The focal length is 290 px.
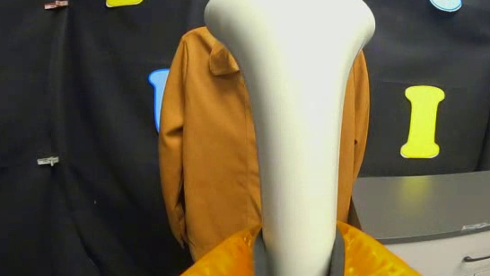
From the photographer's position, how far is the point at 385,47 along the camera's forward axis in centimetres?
90.0

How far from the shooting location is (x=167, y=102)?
602 millimetres

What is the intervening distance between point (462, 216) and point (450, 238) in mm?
69

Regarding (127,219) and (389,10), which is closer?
(389,10)

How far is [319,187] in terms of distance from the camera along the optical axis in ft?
0.359

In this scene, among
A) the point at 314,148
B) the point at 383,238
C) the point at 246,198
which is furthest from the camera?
the point at 246,198

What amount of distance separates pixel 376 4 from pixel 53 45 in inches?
50.94

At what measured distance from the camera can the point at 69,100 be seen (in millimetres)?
1044

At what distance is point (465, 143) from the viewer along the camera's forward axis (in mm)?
921

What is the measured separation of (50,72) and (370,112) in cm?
126.5

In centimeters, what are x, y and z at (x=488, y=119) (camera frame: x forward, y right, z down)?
(88.1, 96.5, -4.7)

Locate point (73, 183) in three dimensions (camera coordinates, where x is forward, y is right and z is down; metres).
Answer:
(1.109, -0.750, 0.250)

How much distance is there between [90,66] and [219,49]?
72.1cm

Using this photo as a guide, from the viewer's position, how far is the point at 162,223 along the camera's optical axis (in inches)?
42.96

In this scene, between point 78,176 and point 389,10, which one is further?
point 78,176

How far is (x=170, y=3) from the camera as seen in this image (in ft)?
3.097

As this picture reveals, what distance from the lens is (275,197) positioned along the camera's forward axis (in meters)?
0.114
